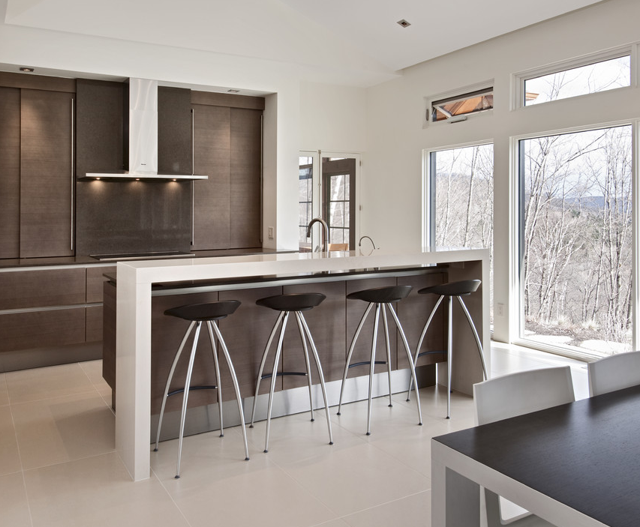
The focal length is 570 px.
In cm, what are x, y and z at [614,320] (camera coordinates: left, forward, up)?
(-254, 497, -49)

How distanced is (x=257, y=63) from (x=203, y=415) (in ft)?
13.4

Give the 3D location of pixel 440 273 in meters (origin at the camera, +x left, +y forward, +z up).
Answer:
(-0.93, 4.42, -0.08)

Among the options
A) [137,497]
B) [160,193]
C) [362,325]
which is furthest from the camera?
[160,193]

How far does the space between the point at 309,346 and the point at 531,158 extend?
3.25 meters

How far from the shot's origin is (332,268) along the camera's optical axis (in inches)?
133

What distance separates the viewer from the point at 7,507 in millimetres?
2576

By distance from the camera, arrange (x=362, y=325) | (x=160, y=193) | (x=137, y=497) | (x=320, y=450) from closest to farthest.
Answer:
(x=137, y=497) → (x=320, y=450) → (x=362, y=325) → (x=160, y=193)

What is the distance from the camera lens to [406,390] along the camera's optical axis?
4.34m

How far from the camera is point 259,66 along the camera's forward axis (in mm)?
6199

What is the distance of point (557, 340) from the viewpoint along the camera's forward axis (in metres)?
5.49

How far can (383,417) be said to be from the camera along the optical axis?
3.78 m

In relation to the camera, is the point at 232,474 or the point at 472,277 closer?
the point at 232,474

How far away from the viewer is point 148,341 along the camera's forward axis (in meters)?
2.89

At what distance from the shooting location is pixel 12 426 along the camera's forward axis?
360 centimetres

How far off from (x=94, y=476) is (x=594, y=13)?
17.0ft

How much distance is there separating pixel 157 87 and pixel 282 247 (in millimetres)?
2185

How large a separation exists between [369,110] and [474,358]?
440cm

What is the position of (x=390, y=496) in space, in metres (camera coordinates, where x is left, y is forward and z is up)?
(-0.33, 2.70, -1.10)

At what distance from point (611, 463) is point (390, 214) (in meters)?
6.19

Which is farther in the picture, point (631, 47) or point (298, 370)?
point (631, 47)

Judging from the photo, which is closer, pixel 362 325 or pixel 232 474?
pixel 232 474

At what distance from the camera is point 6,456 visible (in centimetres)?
315
